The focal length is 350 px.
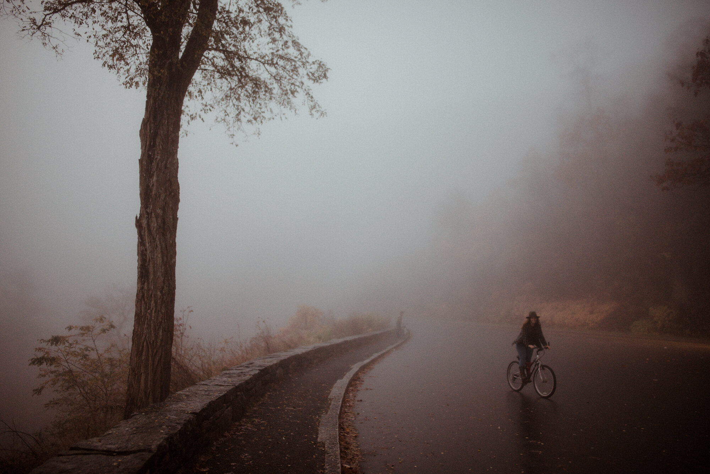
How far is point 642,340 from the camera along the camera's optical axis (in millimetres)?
14858

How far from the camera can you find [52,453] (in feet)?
15.8

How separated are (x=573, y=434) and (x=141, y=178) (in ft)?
23.8

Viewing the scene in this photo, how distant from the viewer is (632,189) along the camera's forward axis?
27177 millimetres

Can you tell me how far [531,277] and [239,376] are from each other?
33.8 meters

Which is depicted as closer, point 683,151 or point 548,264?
point 683,151

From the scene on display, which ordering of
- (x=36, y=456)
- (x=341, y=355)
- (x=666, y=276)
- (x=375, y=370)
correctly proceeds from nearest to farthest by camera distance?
(x=36, y=456), (x=375, y=370), (x=341, y=355), (x=666, y=276)

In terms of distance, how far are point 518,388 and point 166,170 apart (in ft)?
27.0

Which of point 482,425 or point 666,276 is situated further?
point 666,276

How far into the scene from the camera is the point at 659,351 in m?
11.5

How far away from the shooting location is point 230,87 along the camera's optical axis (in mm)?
8150

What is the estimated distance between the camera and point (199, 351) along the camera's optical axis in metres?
8.76

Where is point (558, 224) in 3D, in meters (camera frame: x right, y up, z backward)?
(20.80, 1.29, -35.72)

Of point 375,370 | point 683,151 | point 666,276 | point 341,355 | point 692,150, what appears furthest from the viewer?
point 683,151

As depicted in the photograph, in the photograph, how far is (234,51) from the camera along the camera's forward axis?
23.8ft

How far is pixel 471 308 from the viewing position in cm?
4034

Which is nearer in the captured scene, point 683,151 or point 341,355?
point 341,355

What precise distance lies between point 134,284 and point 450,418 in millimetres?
56940

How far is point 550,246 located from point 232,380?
118ft

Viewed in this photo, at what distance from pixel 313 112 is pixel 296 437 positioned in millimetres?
7482

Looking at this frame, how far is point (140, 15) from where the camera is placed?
19.8 ft

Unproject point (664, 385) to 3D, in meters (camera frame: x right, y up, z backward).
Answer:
(6.46, -3.10, -7.27)

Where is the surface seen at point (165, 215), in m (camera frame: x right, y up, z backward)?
(-2.75, 0.32, -5.07)
